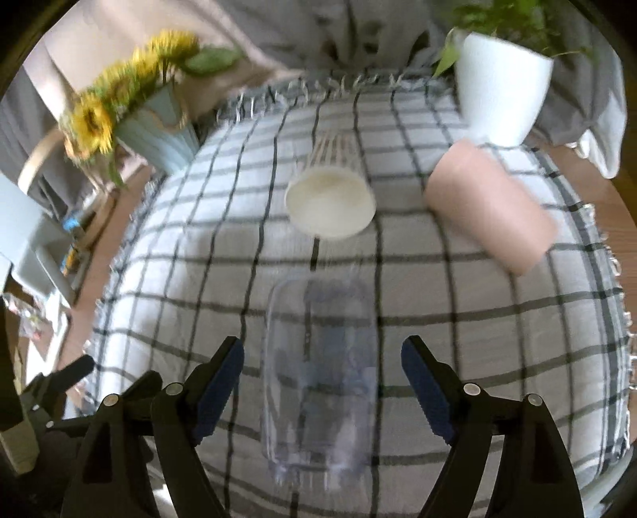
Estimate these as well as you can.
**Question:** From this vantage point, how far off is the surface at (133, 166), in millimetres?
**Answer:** 483 millimetres

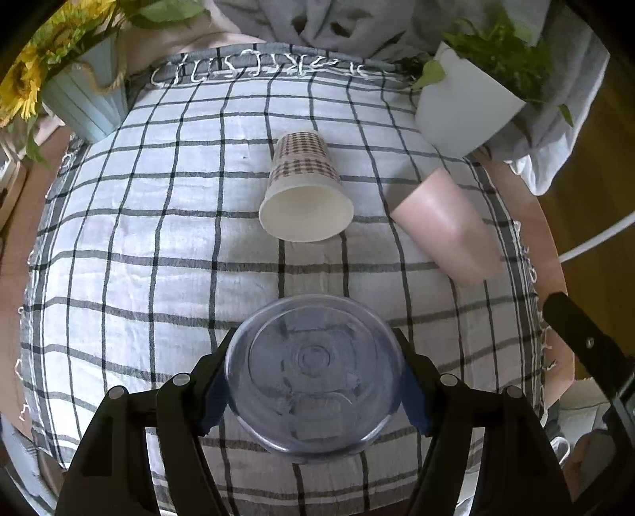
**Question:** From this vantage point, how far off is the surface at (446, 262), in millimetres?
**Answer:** 201 millimetres

